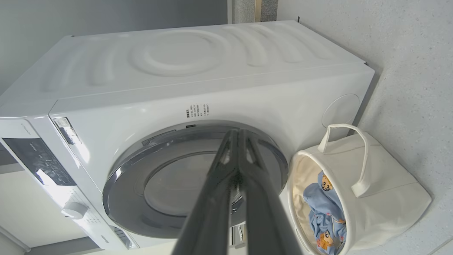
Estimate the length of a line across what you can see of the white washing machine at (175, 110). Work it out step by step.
Real span ≈ 89.2 cm
Edge pixels: (62, 212), (275, 22)
Span in pixels = √((275 − 62)² + (212 − 22)²) = 285 px
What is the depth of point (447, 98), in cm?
41.0
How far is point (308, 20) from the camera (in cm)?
84.3
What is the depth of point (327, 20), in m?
0.734
